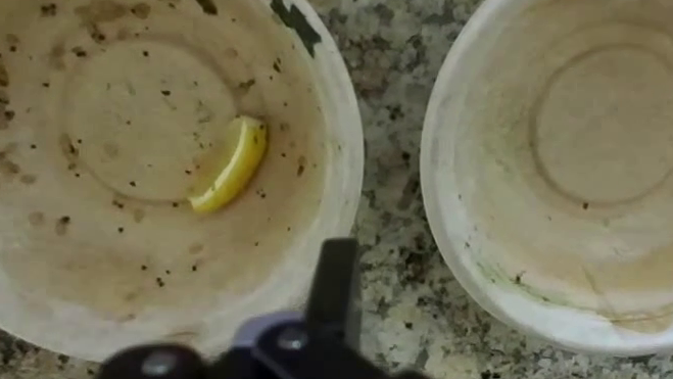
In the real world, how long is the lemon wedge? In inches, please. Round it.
2
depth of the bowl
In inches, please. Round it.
14
